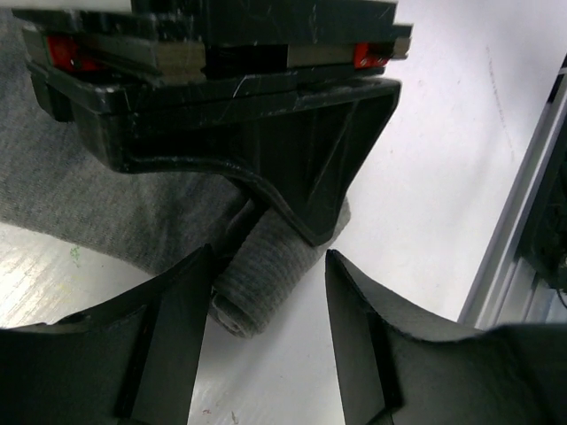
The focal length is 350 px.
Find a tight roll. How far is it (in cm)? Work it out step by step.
Position in the image: (267, 283)
Edge pixels: (249, 234), (302, 276)
Size in the image = sqrt((302 - 249)^2 + (276 - 234)^2) = 68 px
True size ≈ 3.1 cm
Depth = focal length * true size / size in the image = 350 * 3.1 / 68 = 16.0 cm
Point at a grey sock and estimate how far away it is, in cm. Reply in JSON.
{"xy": [89, 196], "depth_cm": 15.2}
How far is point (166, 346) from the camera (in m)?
0.091
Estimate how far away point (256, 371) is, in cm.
17.5
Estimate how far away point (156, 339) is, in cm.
8.4
